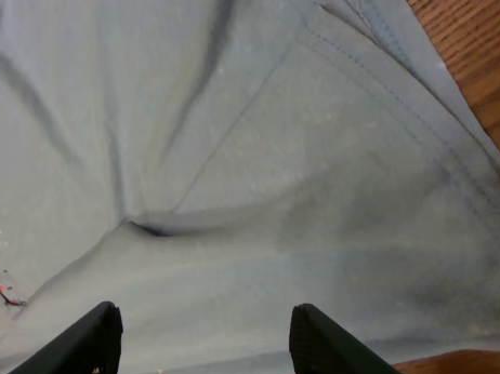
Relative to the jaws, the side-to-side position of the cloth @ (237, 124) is 17 millimetres right.
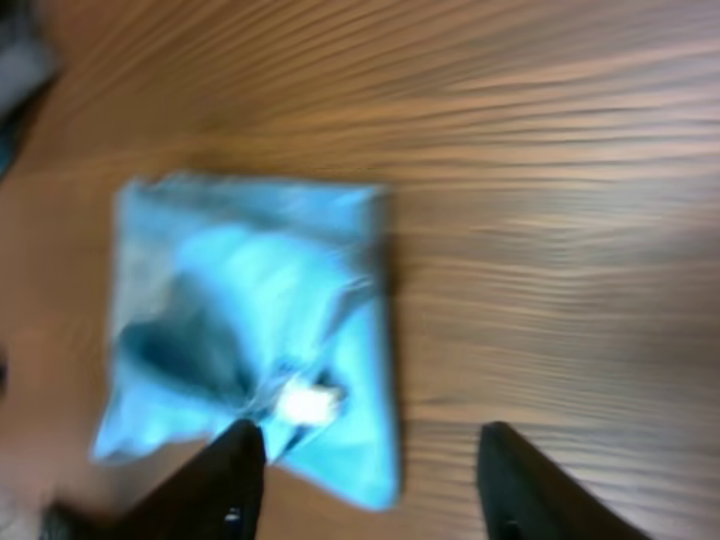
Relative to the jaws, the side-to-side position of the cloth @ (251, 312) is 73 millimetres left.
